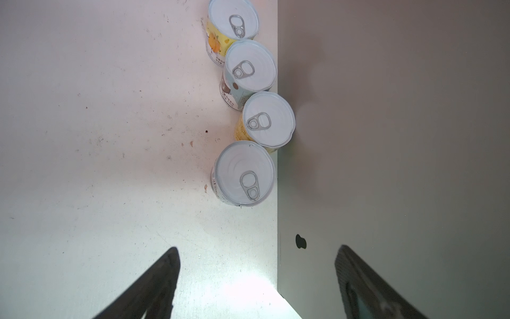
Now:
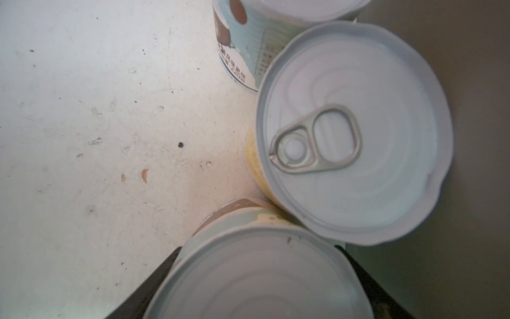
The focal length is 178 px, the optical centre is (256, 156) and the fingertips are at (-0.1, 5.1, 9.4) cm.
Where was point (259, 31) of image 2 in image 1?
[241, 92]
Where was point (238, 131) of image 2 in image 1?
[230, 126]
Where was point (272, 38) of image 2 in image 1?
[245, 94]
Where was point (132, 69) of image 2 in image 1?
[184, 100]
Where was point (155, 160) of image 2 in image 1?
[195, 137]
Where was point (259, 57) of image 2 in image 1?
[240, 98]
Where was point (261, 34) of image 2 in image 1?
[242, 93]
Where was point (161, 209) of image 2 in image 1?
[199, 157]
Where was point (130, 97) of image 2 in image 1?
[184, 111]
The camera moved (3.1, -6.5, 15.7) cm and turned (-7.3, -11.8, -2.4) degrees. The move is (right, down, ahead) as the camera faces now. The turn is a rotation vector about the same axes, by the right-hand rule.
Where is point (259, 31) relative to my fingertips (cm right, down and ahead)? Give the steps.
Match in image 1: (241, 92)
Lens distortion: small, but non-square pixels can throw off triangulation
Estimated depth ≈ 7.5 cm
Right of the camera ≈ 0.1 cm
Down from the camera ≈ -4.9 cm
Offset = (right, down, depth) − fingertips = (0.1, -4.9, 7.5) − (-0.1, 5.1, 9.4) = (0.2, -10.0, -1.9) cm
If I closed now, would that point be between the fingertips? no
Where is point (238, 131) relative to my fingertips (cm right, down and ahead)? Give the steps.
Match in image 1: (230, 126)
Lens distortion: small
Without the rotation = (230, 126) rotated by (7.3, 11.8, 2.4) degrees = (268, 102)
Disparity in x = 268 − 238 = 30 px
Pixels from centre = 268 − 256 = 12 px
Depth = (focal length × move right − pixels from centre × move ahead) / disparity = (178 × 3.1 − 12 × 15.7) / 30 = (551.8 − 188.4) / 30 = 363.4 / 30 = 12.1 cm
Right of the camera = (x − centre x) × depth / focal length = (238 − 256) × 12.1 / 178 = -1.2 cm
Down from the camera = (y − centre y) × depth / focal length = (131 − 156) × 12.1 / 178 = -1.7 cm
Offset = (right, down, depth) − fingertips = (-1.2, -1.7, 12.1) − (-0.1, 5.1, 9.4) = (-1.1, -6.8, 2.7) cm
If I closed now, would that point be between the fingertips? no
